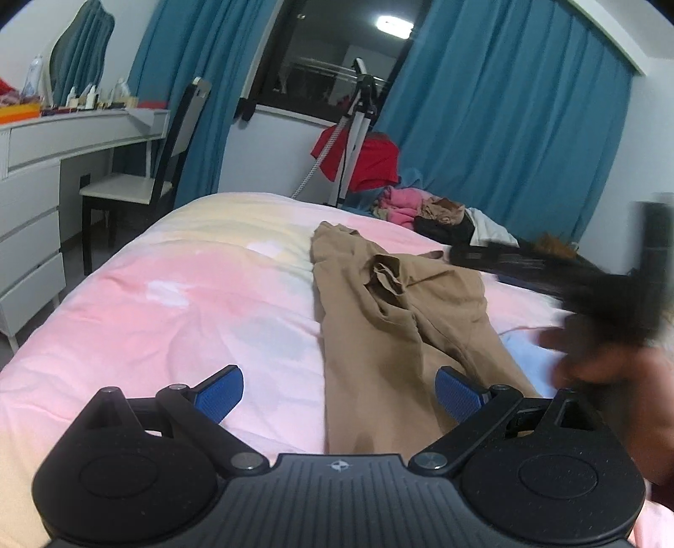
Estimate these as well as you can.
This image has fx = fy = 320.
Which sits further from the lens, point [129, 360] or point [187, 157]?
Point [187, 157].

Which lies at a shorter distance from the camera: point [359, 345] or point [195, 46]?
Point [359, 345].

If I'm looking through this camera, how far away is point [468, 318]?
425 millimetres.

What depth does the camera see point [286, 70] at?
1493 millimetres.

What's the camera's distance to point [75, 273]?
1131 millimetres.

